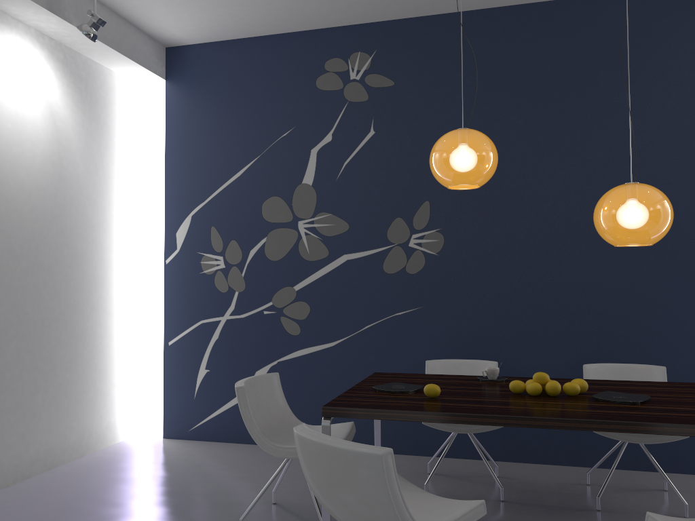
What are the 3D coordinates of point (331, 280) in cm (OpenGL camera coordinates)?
(-13, -16, -495)

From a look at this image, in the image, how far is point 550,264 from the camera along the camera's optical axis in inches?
178

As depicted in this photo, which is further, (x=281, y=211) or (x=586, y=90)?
(x=281, y=211)

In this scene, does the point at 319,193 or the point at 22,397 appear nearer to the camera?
the point at 22,397

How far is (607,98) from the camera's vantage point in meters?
4.45

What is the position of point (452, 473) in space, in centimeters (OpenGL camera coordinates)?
(75, -151, -428)

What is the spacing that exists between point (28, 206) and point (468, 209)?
3.22 meters

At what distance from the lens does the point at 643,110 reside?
4387 millimetres

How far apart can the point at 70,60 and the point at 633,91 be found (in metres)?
4.27

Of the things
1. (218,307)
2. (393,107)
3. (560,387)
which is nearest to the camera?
(560,387)

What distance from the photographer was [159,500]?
12.3 feet

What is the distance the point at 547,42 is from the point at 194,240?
3.31m

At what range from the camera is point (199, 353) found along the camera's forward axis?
17.2 feet

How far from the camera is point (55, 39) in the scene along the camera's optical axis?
178 inches

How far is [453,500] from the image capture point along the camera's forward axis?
2.38m

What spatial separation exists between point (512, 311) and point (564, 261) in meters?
0.53

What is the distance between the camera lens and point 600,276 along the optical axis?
14.5ft

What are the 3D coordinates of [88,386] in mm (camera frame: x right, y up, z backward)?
(-2074, -1008, -4821)

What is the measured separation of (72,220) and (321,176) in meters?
1.99

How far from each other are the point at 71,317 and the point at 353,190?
2422mm

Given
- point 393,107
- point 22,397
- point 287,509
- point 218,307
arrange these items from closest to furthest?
1. point 287,509
2. point 22,397
3. point 393,107
4. point 218,307

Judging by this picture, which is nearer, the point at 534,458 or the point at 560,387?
the point at 560,387

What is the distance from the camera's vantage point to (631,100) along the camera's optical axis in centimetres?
441
